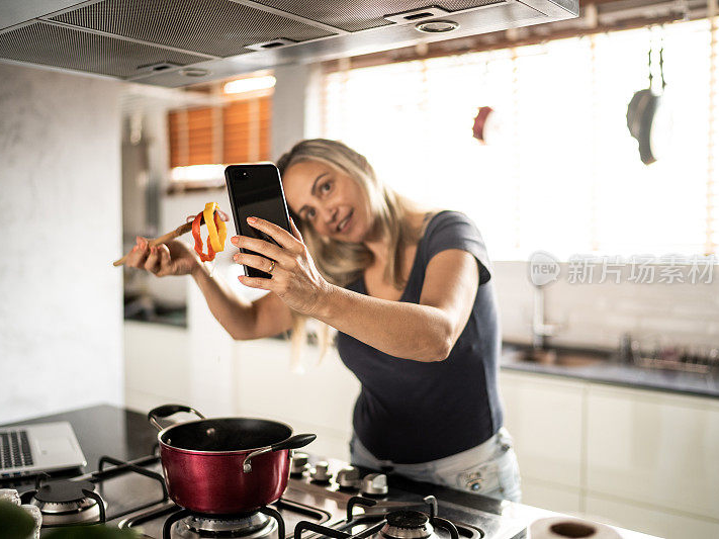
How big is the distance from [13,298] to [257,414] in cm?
171

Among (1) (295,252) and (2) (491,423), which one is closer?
(1) (295,252)

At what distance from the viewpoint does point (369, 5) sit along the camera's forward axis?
0.97m

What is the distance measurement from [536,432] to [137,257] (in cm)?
163

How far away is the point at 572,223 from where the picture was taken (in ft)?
9.49

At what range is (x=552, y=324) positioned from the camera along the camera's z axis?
9.78 feet

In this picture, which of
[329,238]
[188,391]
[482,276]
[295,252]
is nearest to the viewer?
[295,252]

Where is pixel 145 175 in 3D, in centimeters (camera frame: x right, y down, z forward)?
(-140, -61, 455)

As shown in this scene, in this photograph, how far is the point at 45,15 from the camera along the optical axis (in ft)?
3.26

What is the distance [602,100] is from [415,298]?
1.78 meters

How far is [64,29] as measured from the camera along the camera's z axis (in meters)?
1.08

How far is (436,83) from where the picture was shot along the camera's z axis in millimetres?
3197

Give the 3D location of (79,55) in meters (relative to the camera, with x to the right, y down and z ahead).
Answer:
(-0.50, -0.39, 1.25)

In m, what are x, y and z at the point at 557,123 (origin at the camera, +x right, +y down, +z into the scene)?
(0.81, -0.60, 2.88)

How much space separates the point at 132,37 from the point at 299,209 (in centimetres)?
48

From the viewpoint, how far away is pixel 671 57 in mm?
2594

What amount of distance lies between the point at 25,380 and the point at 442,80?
2.18 m

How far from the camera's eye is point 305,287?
36.7 inches

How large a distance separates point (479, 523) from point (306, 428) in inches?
82.5

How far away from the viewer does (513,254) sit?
306 centimetres

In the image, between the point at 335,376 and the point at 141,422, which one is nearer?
the point at 141,422

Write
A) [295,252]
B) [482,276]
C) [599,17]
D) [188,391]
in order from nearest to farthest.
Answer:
[295,252] → [482,276] → [599,17] → [188,391]

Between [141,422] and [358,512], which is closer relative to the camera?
[358,512]
